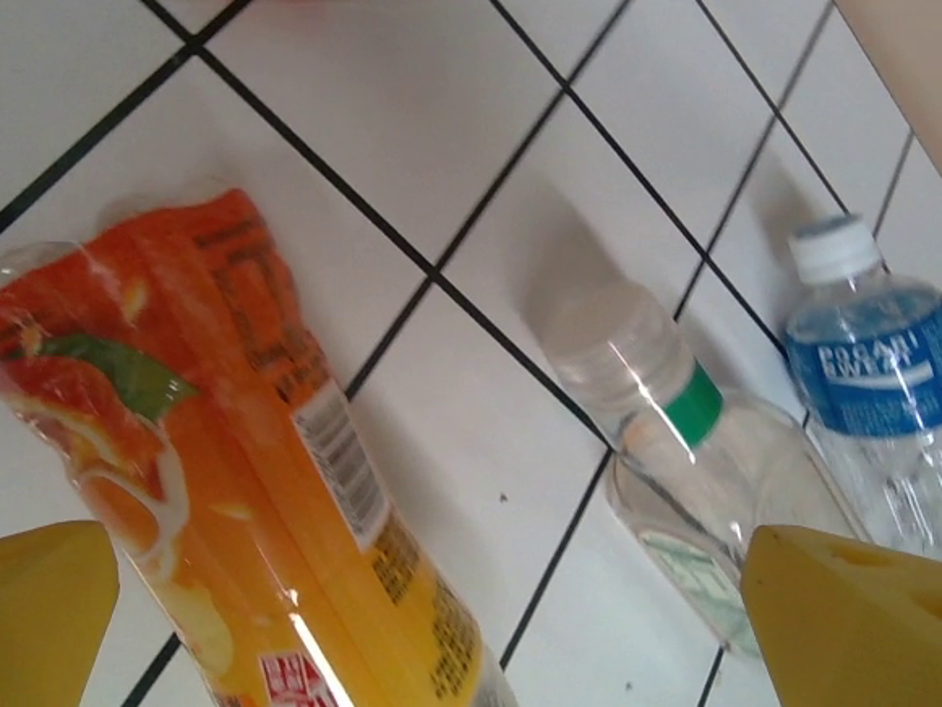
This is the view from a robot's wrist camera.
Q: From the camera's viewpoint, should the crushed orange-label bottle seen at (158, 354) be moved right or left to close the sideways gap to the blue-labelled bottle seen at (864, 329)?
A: right
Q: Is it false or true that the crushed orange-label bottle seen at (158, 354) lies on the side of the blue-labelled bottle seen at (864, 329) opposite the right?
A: true
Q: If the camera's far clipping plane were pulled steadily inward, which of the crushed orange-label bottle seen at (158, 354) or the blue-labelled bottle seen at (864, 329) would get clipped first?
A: the blue-labelled bottle
